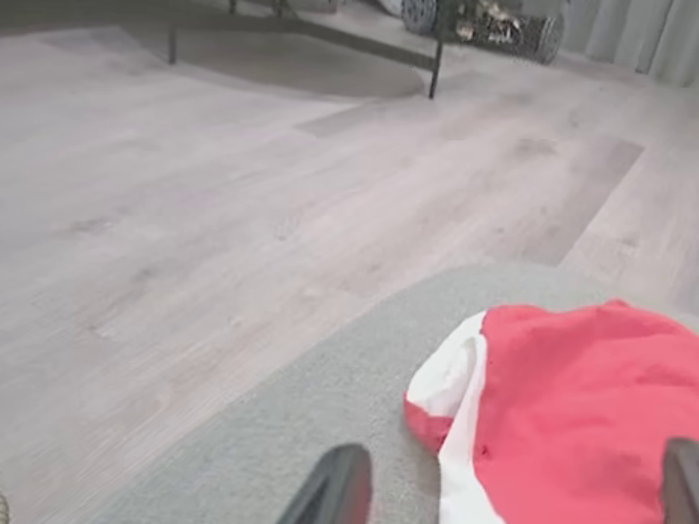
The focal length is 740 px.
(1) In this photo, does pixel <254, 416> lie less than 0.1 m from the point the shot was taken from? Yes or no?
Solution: no
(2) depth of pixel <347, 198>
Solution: 1.52 m
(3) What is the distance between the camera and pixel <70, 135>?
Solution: 1.61 m
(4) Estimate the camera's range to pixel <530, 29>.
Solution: 3.22 m
